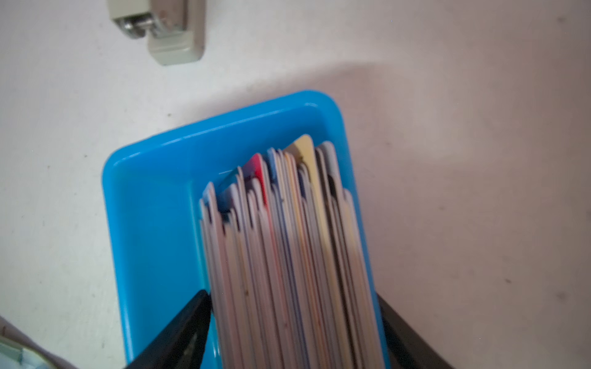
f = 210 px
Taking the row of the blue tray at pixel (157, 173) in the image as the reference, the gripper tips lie below it.
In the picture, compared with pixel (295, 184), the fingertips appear lower.
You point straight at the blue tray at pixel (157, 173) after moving 56 millimetres left and 49 millimetres up.
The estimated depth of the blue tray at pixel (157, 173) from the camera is 94 millimetres.
